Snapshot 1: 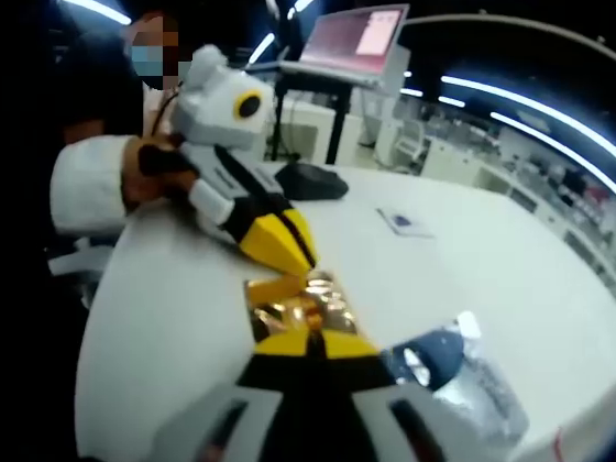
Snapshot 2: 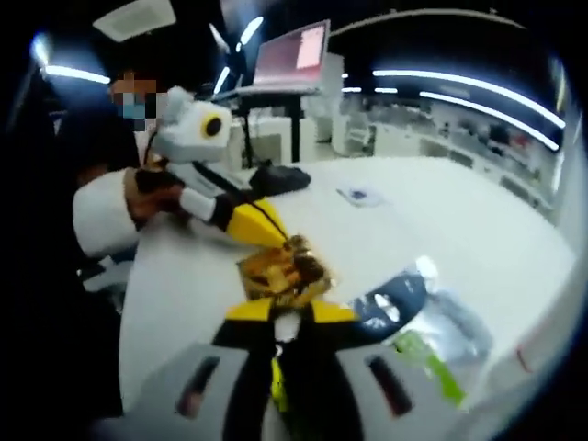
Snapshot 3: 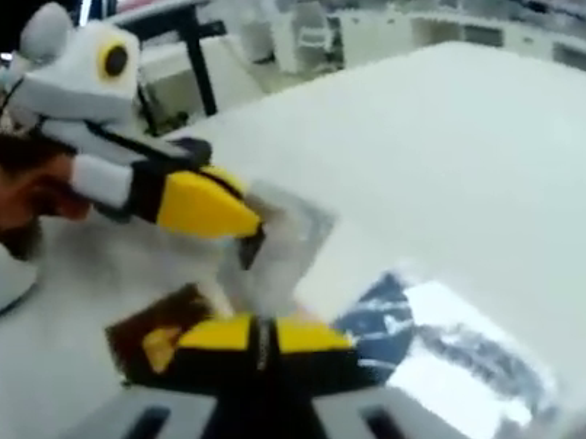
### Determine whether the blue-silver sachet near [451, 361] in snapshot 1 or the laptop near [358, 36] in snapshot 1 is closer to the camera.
the blue-silver sachet

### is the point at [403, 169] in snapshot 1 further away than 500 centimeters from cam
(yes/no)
no

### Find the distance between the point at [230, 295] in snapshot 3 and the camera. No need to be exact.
about 16 centimeters

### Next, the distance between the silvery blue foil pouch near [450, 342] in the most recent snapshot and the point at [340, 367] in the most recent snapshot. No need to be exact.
about 7 centimeters

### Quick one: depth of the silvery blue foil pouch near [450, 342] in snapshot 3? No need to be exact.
about 12 centimeters

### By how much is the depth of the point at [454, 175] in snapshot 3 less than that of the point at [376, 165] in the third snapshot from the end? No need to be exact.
314 centimeters

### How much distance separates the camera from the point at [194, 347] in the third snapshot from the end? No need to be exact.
about 11 centimeters

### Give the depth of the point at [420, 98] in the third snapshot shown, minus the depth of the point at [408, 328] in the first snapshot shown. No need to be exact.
22 centimeters

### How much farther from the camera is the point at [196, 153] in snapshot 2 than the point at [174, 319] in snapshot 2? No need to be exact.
about 6 centimeters

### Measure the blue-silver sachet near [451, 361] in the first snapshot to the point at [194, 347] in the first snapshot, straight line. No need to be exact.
about 16 centimeters

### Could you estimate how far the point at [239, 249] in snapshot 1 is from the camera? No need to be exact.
about 19 centimeters

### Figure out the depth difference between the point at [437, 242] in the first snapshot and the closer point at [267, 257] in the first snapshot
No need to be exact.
about 9 centimeters

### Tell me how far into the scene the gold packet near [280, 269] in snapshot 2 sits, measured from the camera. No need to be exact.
about 14 centimeters

